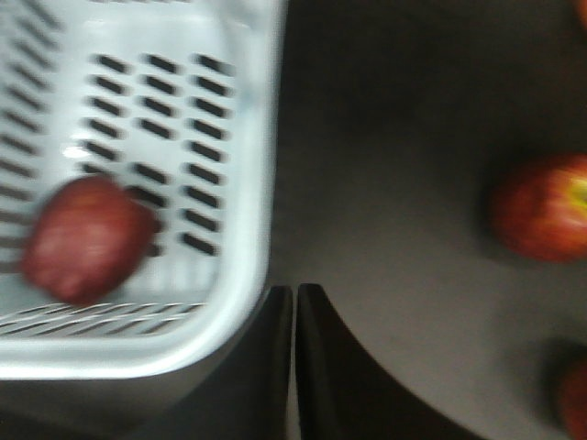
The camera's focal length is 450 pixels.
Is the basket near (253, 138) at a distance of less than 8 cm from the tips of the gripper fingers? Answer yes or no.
No
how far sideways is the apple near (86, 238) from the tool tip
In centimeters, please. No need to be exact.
Left 13 cm
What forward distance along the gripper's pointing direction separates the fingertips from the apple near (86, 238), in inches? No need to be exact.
About 6 in
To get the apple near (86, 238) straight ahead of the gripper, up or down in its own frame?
Down
